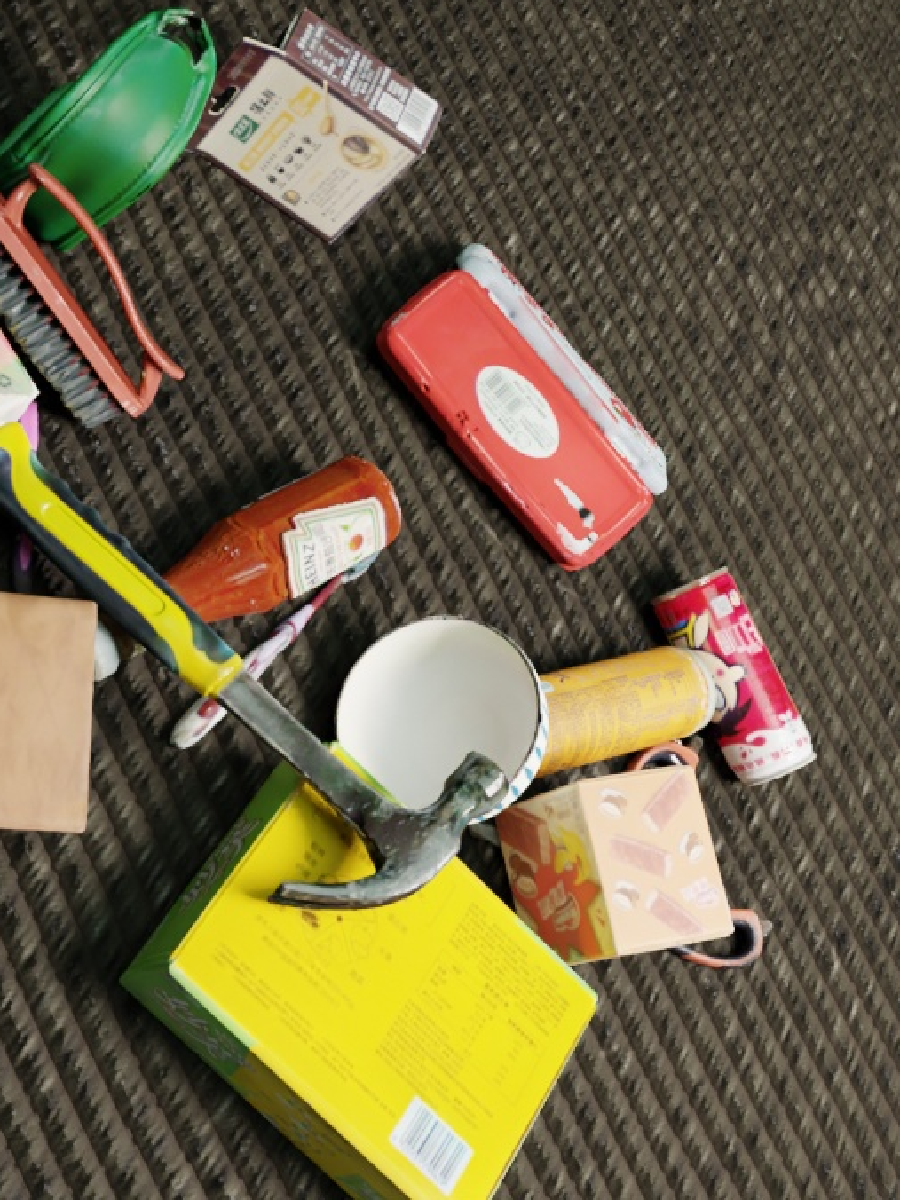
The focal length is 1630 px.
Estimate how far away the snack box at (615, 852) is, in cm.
91.0
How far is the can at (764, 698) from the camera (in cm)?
104.0
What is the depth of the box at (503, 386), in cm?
103.7
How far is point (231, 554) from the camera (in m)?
0.869
